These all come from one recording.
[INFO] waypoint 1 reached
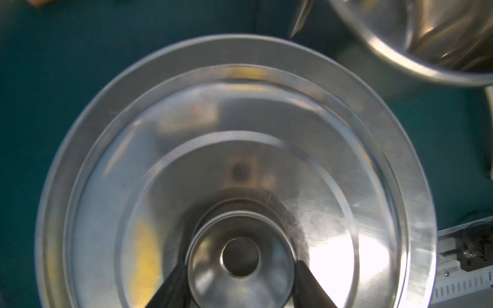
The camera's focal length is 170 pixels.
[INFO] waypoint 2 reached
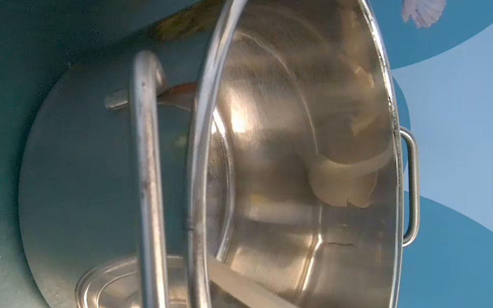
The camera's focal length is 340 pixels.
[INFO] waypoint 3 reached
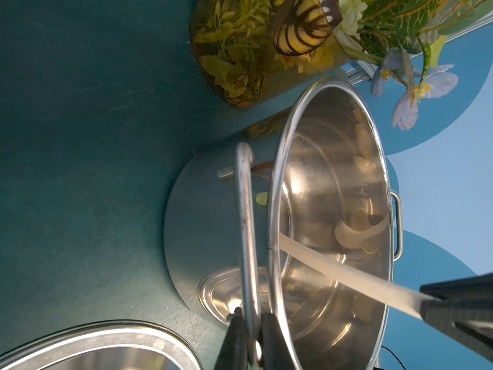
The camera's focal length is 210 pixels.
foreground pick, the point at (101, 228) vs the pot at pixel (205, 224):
the pot at pixel (205, 224)
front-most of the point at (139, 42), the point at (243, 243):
the point at (243, 243)
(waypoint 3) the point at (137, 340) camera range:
0.208m
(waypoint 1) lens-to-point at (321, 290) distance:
0.070m
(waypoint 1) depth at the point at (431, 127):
0.300m
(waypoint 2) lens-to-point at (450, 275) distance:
0.739m
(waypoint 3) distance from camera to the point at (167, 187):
0.244m
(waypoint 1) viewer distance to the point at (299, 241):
0.116m
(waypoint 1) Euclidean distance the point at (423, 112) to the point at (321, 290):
0.381m
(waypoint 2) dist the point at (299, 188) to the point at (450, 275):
0.534m
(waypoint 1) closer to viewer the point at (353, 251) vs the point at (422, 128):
the point at (353, 251)
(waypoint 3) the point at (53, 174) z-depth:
0.182m
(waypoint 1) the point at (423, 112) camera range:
0.297m
